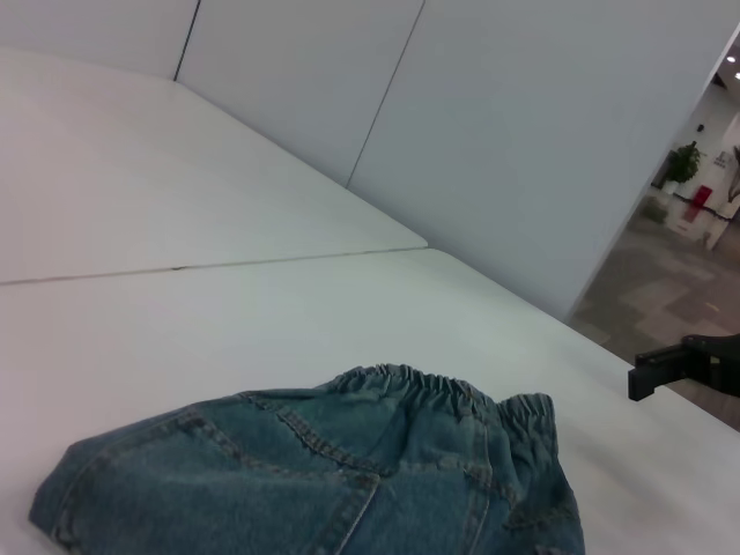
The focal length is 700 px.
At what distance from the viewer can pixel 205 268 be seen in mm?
600

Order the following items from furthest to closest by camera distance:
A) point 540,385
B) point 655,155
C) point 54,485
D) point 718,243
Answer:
point 718,243 > point 655,155 > point 540,385 > point 54,485

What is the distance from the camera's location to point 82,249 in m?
0.541

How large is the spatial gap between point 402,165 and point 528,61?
0.220m

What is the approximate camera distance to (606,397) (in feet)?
2.350

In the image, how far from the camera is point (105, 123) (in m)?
0.847

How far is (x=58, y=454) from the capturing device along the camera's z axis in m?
0.345

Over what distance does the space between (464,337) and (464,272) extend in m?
0.217

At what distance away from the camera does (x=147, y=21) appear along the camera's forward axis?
1094 mm

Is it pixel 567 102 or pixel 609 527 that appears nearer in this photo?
pixel 609 527

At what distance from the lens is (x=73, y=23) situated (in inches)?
39.81

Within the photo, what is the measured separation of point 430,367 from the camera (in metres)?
0.607

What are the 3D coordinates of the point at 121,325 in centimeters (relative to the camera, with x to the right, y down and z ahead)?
(-15.8, 2.9, 46.9)

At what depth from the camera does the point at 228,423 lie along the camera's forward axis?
0.413 metres

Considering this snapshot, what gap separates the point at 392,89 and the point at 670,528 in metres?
0.675

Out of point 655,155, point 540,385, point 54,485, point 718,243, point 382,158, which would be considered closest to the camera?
point 54,485

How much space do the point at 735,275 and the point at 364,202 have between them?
4144mm

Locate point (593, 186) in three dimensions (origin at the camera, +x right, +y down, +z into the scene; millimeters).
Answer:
(284, -116, 866)

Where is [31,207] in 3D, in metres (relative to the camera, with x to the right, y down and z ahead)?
(-0.264, -0.059, 0.570)

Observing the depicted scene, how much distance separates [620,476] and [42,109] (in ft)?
2.307

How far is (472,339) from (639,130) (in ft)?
1.114

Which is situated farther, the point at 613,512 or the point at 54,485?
the point at 613,512

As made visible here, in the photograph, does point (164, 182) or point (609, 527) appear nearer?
point (609, 527)
